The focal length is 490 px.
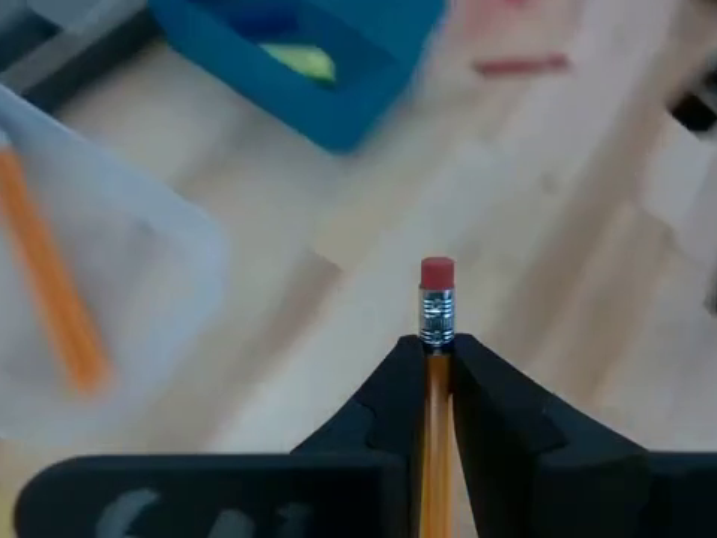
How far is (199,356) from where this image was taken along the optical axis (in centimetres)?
28.6

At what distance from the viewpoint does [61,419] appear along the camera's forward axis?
267 mm

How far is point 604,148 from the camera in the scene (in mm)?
371

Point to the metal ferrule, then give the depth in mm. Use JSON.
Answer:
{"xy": [436, 323], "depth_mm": 104}

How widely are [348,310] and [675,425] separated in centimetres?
22.1

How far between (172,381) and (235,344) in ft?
0.129

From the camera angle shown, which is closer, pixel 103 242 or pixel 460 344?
pixel 460 344

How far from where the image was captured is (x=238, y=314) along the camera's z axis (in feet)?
0.974

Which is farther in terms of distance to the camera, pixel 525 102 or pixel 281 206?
pixel 525 102

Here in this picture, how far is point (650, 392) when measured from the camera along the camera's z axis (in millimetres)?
299

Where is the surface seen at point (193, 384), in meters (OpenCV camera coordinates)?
(-0.093, 0.066, 0.279)

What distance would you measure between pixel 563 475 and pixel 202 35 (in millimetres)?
345

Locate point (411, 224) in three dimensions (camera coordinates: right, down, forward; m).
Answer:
(0.037, -0.030, 0.331)

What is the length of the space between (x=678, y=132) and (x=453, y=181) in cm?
20.8

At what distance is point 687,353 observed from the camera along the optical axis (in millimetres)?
311

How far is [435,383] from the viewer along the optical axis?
4.09 inches

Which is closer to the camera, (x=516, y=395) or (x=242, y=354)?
(x=516, y=395)

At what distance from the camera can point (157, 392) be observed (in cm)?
27.6

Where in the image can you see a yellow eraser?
[299,60]
